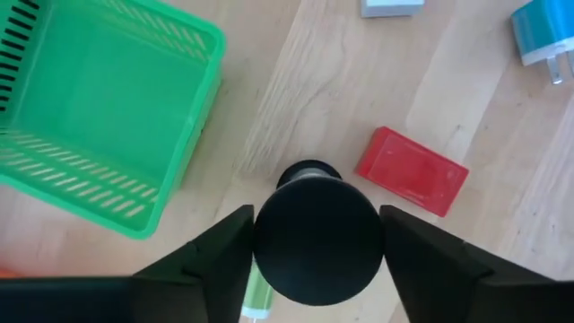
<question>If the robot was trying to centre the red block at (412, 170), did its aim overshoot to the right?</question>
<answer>No.</answer>
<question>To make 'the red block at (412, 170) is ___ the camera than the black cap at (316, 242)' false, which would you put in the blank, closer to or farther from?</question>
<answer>Closer to.</answer>
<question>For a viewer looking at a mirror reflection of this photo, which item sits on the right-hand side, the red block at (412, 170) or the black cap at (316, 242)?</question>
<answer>The black cap.</answer>
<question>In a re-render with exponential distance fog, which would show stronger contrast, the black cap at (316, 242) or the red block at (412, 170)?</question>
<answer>The black cap.</answer>
